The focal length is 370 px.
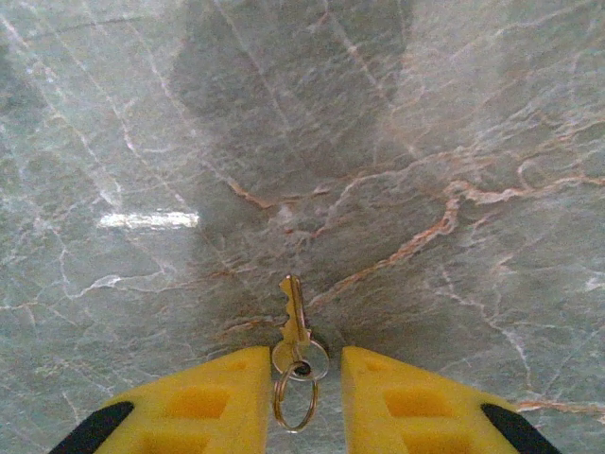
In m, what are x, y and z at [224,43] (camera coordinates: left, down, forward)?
(0.014, -0.030, 0.062)

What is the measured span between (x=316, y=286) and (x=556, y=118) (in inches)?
2.22

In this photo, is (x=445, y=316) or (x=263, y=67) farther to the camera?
(x=445, y=316)

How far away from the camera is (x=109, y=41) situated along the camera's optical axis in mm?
62

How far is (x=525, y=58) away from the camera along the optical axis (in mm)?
61

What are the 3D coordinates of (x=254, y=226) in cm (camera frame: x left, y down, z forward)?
(1.1, 0.1, 7.6)

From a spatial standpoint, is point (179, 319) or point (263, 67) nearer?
point (263, 67)

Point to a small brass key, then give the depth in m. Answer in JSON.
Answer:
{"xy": [294, 317], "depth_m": 0.085}

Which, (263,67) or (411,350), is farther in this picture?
(411,350)

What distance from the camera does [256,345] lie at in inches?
3.56

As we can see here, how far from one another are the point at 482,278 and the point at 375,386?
3.3 cm

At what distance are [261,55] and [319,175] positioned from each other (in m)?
0.024

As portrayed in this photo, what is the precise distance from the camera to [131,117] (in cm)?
6.7

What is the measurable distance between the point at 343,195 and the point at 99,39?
5.0 centimetres

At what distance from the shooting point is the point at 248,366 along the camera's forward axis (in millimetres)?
79

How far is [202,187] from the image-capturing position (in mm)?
73

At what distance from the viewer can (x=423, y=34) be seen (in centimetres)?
6.0

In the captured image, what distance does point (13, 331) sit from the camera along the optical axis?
0.296 feet
